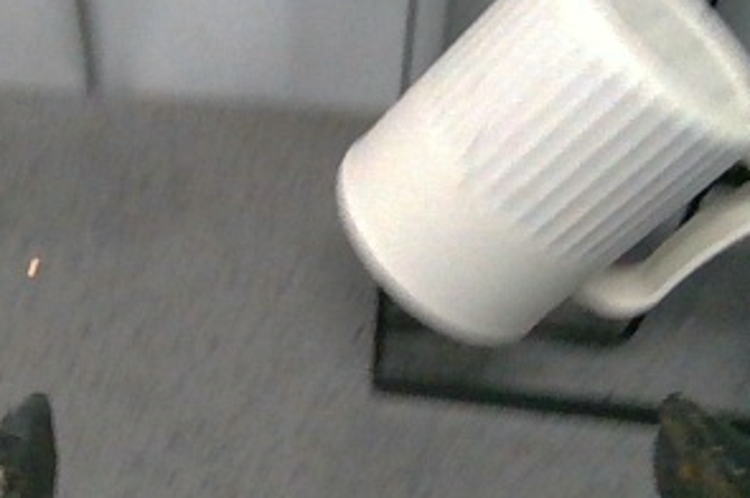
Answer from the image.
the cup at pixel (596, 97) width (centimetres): 12
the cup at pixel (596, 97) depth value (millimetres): 245
